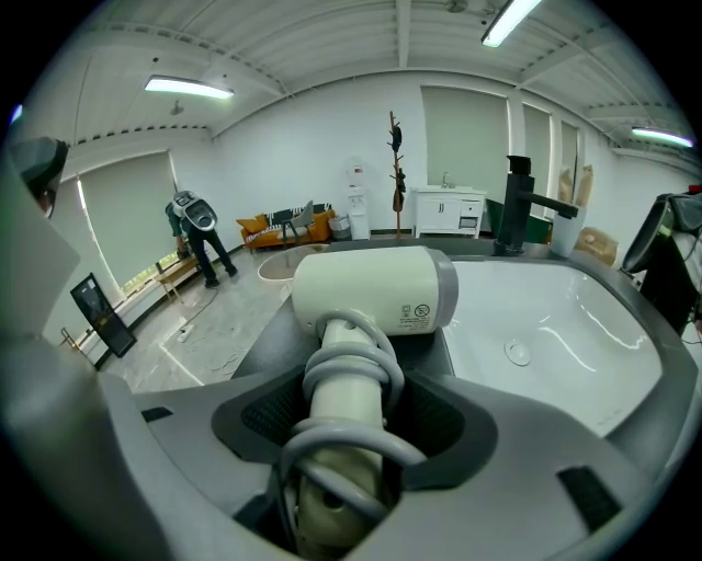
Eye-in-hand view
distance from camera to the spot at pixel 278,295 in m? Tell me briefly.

Maybe 1.66 m.

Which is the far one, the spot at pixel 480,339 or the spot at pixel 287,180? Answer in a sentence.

I'd go with the spot at pixel 287,180.

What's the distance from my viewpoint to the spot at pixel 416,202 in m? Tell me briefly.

Depth: 2.06 m.

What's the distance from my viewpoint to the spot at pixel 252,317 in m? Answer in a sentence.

It's roughly 1.40 m from the lens.

